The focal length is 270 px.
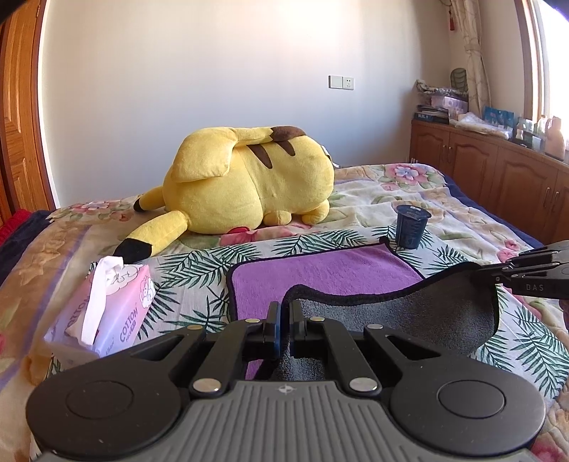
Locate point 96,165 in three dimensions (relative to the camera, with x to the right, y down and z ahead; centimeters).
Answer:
(-116.1, -49.5, 124.7)

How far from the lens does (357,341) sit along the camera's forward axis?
0.300ft

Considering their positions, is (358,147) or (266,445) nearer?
(266,445)

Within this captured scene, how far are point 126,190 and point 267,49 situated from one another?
118.3 cm

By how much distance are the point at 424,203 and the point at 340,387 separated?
2.530 ft

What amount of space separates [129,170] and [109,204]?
2.684ft

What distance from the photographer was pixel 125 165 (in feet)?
4.310

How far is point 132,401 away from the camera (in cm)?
4.7

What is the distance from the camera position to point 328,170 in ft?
1.898

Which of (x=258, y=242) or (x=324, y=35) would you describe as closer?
(x=258, y=242)

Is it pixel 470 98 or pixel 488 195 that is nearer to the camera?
pixel 488 195

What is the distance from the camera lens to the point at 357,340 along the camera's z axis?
3.60 inches

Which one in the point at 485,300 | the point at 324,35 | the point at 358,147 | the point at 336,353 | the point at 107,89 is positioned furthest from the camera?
the point at 358,147

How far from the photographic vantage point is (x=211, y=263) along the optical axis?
0.417 meters

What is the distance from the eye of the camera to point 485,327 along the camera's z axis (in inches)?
7.59

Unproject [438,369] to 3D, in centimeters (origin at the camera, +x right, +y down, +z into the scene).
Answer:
(4.3, 3.5, 6.1)

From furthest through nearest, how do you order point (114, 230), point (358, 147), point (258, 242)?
point (358, 147)
point (114, 230)
point (258, 242)

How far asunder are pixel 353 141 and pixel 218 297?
5.145 ft

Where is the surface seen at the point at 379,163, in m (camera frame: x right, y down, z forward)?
(0.649, -0.582, 1.723)

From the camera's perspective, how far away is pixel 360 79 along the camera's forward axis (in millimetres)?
1401

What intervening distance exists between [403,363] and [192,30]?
1.663m

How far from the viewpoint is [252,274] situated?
0.384 m

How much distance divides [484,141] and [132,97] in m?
1.972
